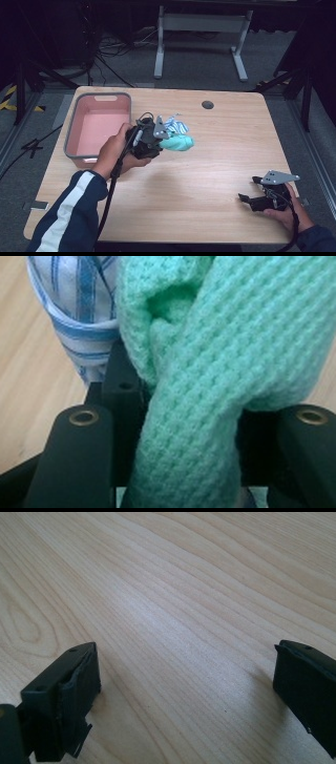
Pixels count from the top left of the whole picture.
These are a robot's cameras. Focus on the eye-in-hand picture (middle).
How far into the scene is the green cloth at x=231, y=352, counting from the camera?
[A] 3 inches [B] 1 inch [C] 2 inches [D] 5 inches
[A] 3 inches
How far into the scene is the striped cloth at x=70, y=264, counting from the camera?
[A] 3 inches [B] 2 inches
[A] 3 inches
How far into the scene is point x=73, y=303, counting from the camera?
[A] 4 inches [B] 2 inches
[A] 4 inches
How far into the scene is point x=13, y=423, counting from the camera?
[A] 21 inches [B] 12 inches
[B] 12 inches
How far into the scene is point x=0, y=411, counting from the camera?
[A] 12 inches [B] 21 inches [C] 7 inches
[A] 12 inches
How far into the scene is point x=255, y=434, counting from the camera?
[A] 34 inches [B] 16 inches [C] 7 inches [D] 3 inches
[D] 3 inches
